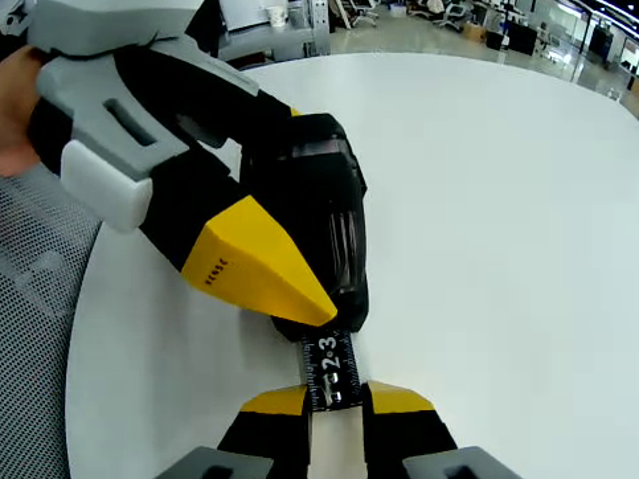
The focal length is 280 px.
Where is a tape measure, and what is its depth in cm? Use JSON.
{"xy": [328, 351], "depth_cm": 11.7}
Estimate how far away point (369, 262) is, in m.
0.16
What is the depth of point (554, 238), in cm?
16.4
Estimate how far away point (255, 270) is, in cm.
7.5
